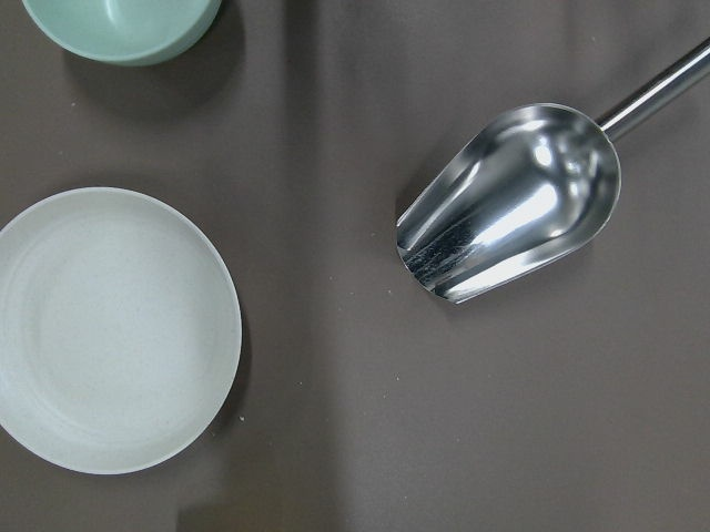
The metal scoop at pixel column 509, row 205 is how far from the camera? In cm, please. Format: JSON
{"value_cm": 33.9}

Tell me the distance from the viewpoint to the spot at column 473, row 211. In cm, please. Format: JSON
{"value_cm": 34.3}

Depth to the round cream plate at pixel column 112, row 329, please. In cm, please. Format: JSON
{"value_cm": 37.3}

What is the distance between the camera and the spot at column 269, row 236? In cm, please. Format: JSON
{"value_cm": 36.7}

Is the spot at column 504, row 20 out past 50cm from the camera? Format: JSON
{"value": false}

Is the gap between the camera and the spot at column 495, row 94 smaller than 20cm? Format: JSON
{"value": false}

